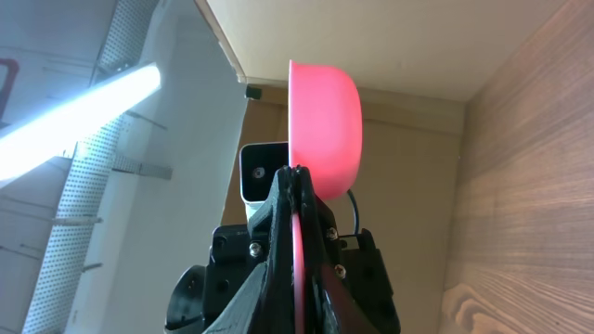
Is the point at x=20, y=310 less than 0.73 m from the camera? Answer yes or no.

No

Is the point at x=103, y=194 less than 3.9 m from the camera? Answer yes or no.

Yes

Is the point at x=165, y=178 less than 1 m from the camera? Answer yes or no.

No

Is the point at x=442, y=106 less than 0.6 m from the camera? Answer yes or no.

No

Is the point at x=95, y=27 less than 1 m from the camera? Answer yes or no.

No

